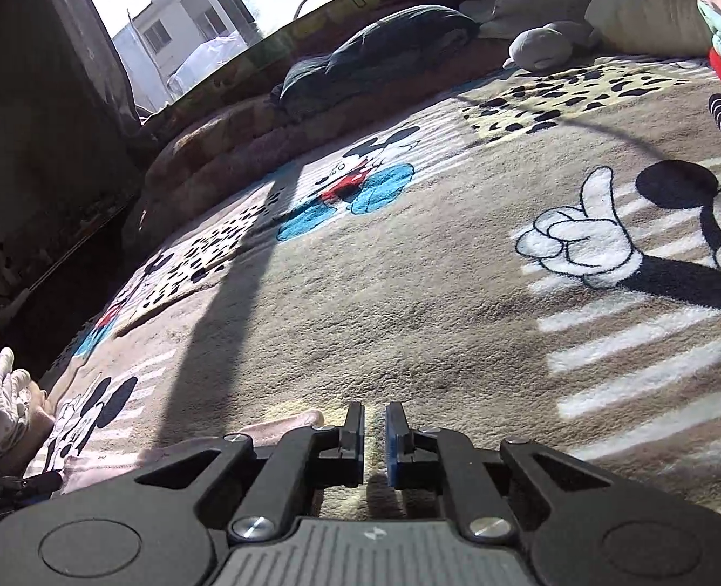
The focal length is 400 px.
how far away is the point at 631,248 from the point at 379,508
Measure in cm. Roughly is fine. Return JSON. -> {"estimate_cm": 17}
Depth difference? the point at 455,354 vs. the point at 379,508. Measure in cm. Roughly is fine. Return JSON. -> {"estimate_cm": 5}
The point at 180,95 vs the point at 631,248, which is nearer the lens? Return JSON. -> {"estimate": "point at 631,248"}
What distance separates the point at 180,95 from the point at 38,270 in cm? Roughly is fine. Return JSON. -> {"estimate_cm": 107}
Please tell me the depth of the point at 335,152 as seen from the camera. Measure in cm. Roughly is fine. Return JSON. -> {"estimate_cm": 78}
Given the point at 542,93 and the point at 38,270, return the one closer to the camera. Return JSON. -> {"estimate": "point at 542,93"}
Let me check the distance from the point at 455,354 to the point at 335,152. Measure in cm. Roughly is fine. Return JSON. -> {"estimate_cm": 68}
